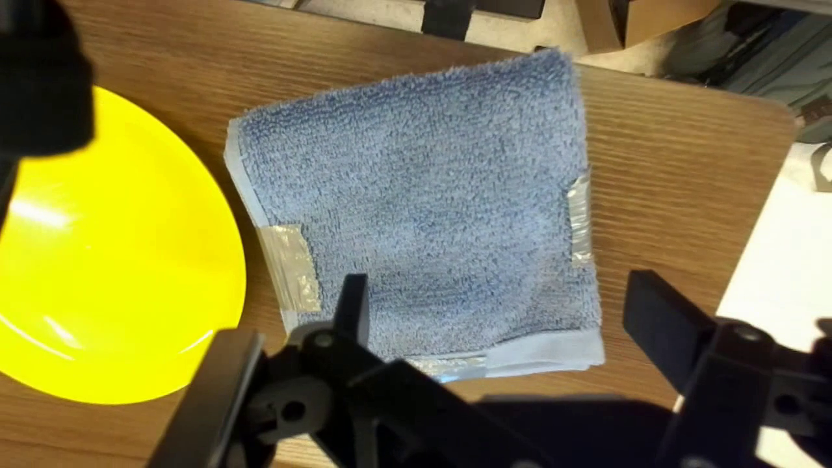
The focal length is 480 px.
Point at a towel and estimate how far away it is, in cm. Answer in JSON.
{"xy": [420, 168], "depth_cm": 23.5}
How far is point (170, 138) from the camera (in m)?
0.241
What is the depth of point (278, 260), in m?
0.263
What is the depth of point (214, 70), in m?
0.248
